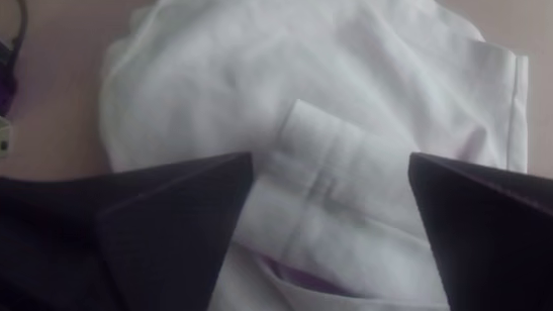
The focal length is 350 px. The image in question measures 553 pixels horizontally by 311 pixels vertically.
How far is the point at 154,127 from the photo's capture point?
0.159 meters

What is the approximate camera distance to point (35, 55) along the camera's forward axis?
0.798 feet

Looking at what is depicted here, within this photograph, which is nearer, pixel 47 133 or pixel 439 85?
pixel 439 85

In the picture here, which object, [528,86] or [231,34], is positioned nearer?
[231,34]

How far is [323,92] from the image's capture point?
6.39 inches

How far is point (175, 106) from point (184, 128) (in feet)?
0.039

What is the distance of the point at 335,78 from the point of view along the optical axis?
0.166 meters

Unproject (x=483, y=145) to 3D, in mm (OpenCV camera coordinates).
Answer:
(112, 0, 167)

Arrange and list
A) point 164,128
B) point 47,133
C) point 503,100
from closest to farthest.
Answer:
point 164,128
point 503,100
point 47,133

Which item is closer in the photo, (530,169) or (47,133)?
(530,169)

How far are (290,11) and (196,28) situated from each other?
5.1 cm

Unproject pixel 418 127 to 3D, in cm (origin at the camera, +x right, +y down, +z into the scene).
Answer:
(7.2, -1.3, 16.9)

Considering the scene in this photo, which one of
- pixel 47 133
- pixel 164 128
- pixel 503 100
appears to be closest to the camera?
pixel 164 128

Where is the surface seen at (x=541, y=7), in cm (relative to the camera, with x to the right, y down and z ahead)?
(22.6, -11.6, 21.3)

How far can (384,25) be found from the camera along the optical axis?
176mm

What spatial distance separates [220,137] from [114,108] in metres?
0.062

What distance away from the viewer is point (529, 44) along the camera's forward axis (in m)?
0.207

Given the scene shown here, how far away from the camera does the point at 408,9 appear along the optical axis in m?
0.196

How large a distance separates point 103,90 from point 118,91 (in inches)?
0.57

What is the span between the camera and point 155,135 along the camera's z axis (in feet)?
0.520

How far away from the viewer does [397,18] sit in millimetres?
196

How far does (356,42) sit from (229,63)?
6.8 cm
